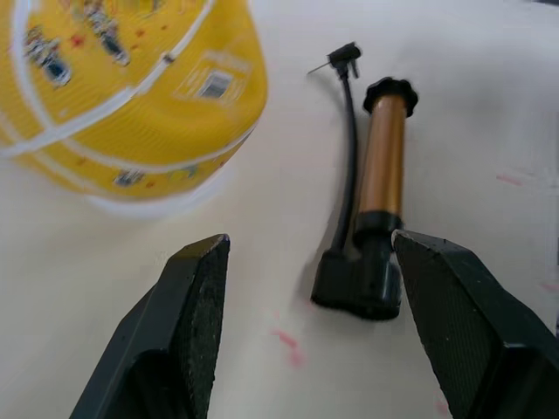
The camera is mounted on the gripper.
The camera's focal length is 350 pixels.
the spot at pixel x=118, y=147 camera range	153 mm
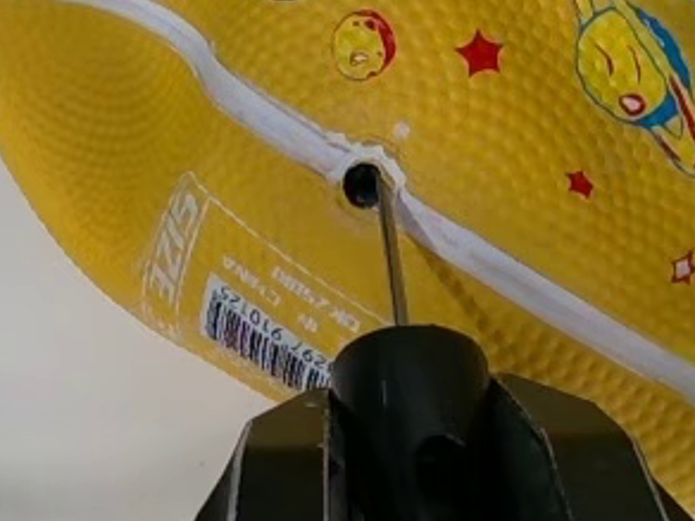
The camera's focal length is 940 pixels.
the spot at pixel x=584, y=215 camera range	110 mm
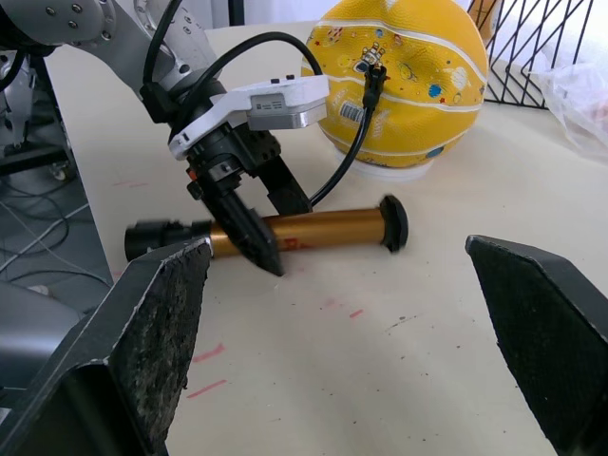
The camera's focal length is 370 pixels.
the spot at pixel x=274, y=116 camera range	227 mm
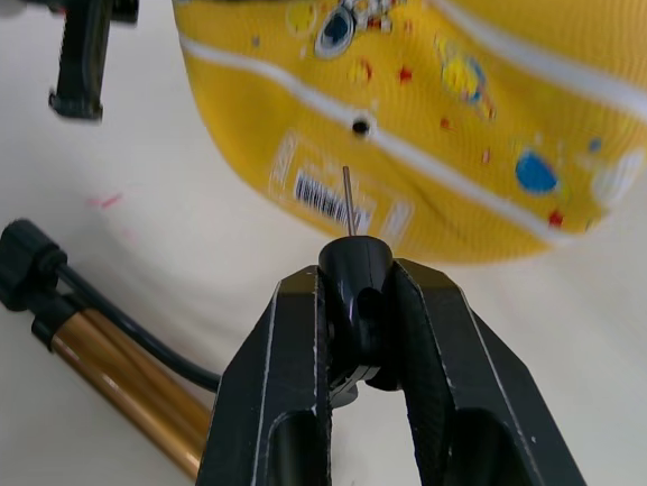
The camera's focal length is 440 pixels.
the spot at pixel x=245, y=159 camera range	162 mm
